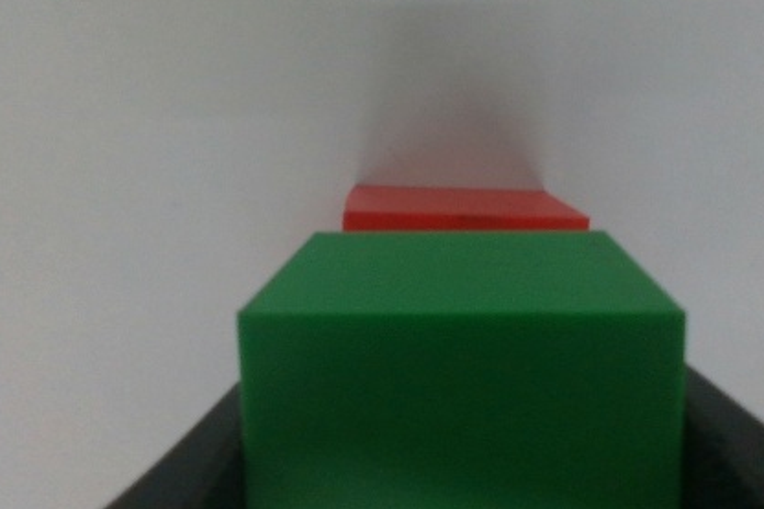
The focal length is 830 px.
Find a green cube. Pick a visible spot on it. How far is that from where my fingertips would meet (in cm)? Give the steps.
Where the fingertips would meet: pixel (459, 433), depth ≈ 11.9 cm
Green cube: pixel (463, 357), depth ≈ 10.2 cm
Ahead = object depth - fingertip depth = 10.2 - 11.9 = -1.7 cm
Right of the fingertips ≈ 0.0 cm
Down from the fingertips ≈ -1.3 cm
Total distance = √(ahead² + right² + down²) = √((-1.7)² + 0.0² + (-1.3)²) = 2.1 cm
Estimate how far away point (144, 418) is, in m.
0.216
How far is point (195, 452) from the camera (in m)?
0.093
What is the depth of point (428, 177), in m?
0.207
